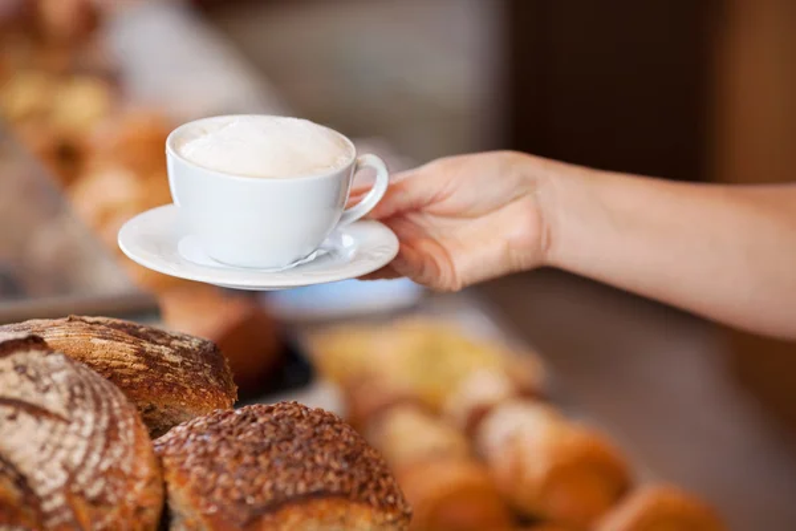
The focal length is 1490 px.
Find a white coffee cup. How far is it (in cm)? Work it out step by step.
Location: (264, 206)
Edges: (174, 201), (373, 206)
Size in the image = sqrt((373 - 174)^2 + (206 - 201)^2) = 199 px
Physical size ≈ 11.0 cm
Depth = focal length * physical size / size in the image = 1490 * 11.0 / 199 = 82.4 cm
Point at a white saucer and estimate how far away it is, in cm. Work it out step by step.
Location: (193, 263)
Edges: (121, 247), (389, 260)
Size in the image = sqrt((389 - 121)^2 + (260 - 247)^2) = 268 px
Physical size ≈ 15.0 cm
Depth = focal length * physical size / size in the image = 1490 * 15.0 / 268 = 83.4 cm
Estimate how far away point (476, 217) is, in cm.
114.4
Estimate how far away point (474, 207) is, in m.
1.130
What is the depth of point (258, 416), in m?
0.719
